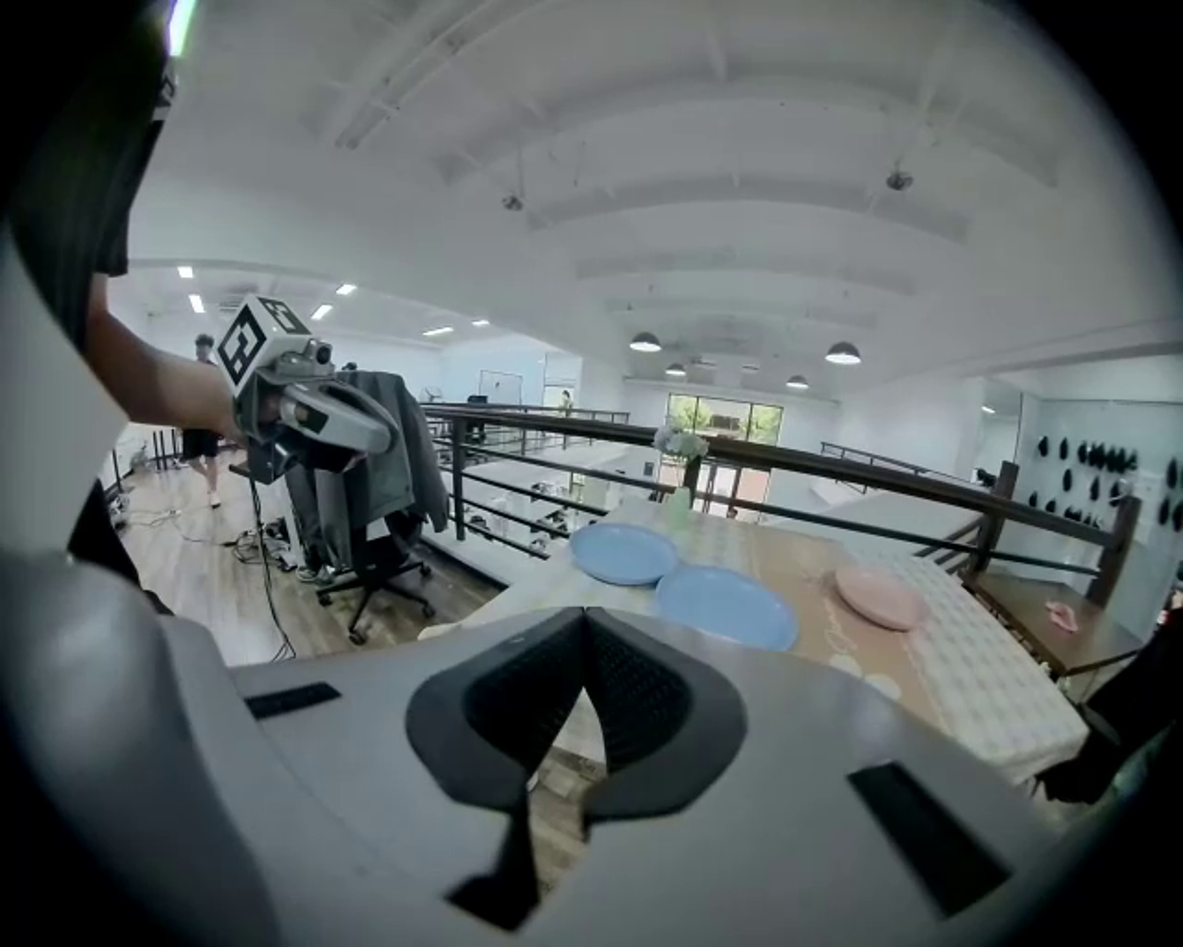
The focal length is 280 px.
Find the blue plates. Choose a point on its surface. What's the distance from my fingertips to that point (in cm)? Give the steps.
Where the fingertips would meet: at (572, 603), depth: about 10.7 cm
Blue plates: at (627, 553), depth: about 63.5 cm
Ahead = object depth - fingertip depth = 63.5 - 10.7 = 52.8 cm
Right of the fingertips: about 9.6 cm
Down from the fingertips: about 13.8 cm
Total distance = sqrt(ahead^2 + right^2 + down^2) = sqrt(52.8^2 + 9.6^2 + 13.8^2) = 55.4 cm
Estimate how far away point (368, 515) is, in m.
0.880
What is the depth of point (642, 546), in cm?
65.8
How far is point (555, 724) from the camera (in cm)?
8.2
